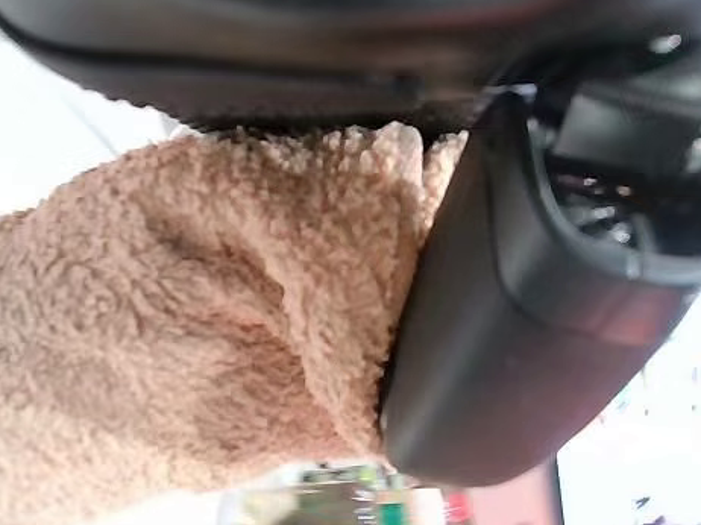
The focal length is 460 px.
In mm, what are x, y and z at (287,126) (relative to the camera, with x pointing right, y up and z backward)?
(-10, 21, -71)

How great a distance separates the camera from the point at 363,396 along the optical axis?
7.2 cm

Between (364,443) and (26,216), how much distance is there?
0.252 feet

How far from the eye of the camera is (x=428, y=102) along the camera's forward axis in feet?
0.215

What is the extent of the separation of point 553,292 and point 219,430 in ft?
0.220

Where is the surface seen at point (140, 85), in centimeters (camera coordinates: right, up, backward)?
(-2.8, 2.4, -6.3)

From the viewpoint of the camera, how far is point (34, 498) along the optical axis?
0.101 meters

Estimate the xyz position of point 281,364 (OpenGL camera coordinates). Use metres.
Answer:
(-0.012, -0.019, -0.084)

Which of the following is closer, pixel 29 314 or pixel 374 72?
pixel 374 72

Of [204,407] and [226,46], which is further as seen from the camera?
[204,407]

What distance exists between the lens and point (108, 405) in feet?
0.278

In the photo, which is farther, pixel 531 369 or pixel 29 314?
pixel 29 314

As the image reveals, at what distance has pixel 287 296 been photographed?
0.074 m

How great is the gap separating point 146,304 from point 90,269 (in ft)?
0.037

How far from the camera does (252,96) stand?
2.57 inches

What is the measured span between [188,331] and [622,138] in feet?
0.228

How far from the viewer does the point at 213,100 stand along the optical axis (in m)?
0.067

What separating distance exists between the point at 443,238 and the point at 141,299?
51mm

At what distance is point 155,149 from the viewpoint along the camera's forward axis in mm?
77

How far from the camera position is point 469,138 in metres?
0.062
